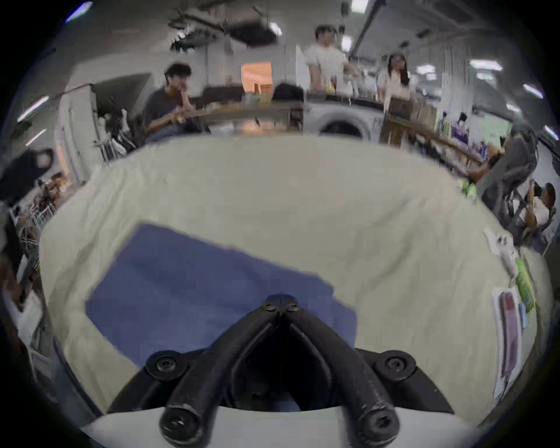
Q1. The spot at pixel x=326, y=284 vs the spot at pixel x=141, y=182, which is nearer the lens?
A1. The spot at pixel x=326, y=284.

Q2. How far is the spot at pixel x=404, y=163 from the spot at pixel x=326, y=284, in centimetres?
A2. 62.7 cm.

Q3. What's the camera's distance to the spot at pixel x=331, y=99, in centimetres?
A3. 89.4 cm.

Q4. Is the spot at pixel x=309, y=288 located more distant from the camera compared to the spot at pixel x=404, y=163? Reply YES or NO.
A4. NO.

